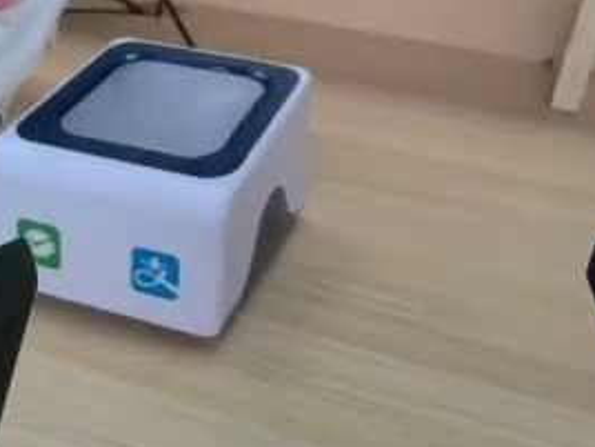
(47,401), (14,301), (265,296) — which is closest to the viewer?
(14,301)

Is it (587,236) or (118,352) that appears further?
(587,236)

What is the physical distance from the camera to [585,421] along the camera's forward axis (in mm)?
251

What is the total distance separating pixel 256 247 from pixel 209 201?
5.1 centimetres

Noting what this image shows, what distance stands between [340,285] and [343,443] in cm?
8.7

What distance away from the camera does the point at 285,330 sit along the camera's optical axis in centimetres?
27.6

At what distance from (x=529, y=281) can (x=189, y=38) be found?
0.360 m

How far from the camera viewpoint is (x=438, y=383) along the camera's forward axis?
0.851 ft

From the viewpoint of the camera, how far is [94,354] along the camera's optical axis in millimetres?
256

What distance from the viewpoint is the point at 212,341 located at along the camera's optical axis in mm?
266

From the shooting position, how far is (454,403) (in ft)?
0.825

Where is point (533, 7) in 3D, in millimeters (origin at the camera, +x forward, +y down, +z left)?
(567, -161, -177)

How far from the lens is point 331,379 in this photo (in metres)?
0.256

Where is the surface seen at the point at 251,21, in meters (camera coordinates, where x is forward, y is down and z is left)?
(0.618, -0.167, 0.039)

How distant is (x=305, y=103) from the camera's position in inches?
12.19

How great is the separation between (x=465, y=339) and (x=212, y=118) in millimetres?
130

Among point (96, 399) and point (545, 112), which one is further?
point (545, 112)

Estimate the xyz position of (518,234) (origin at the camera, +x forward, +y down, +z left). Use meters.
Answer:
(0.356, 0.006, -0.107)

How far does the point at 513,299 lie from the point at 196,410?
147mm

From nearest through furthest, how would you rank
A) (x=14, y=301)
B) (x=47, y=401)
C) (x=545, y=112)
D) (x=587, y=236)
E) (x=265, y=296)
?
1. (x=14, y=301)
2. (x=47, y=401)
3. (x=265, y=296)
4. (x=587, y=236)
5. (x=545, y=112)

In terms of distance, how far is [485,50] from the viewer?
589 millimetres

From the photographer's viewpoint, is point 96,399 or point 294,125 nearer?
point 96,399
